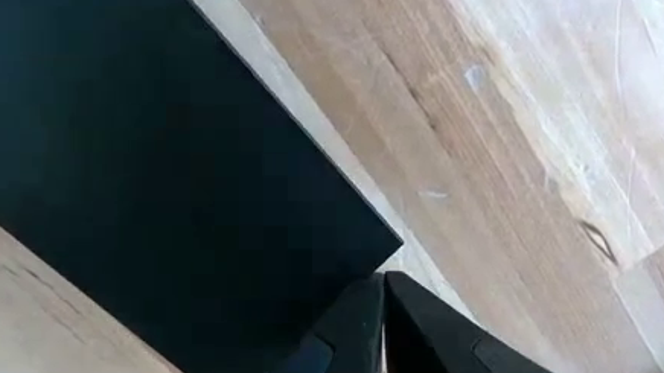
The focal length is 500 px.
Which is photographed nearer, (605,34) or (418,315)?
(418,315)

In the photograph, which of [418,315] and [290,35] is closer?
[418,315]

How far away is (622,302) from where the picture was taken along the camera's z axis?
6.45 inches

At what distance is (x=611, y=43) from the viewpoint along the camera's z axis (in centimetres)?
14.0

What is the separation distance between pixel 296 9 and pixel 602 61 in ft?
0.289

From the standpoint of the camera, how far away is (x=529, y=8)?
0.443 feet

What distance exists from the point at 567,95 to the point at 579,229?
0.043 metres

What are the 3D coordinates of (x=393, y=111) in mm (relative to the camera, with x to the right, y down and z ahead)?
(17, -21, 139)

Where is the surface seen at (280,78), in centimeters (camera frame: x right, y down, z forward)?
(-1.4, -2.9, 13.3)

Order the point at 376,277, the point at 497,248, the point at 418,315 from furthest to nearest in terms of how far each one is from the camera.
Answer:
the point at 497,248 → the point at 376,277 → the point at 418,315

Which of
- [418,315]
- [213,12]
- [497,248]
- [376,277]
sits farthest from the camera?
[497,248]

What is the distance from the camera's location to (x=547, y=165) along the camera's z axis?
148mm

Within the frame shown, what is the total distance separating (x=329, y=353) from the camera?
0.212 feet

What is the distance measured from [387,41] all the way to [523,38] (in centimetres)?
3.8

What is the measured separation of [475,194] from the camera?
14.8 centimetres

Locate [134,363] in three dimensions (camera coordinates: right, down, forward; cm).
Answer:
(-6.2, 5.5, 15.1)

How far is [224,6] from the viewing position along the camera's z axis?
0.417 ft

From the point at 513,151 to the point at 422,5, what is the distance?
0.050 metres

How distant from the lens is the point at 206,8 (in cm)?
12.7

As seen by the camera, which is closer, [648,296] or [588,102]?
[588,102]

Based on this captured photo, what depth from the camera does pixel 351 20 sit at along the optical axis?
13.1cm

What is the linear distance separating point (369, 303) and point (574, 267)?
4.12 inches

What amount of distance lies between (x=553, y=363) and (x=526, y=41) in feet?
0.357
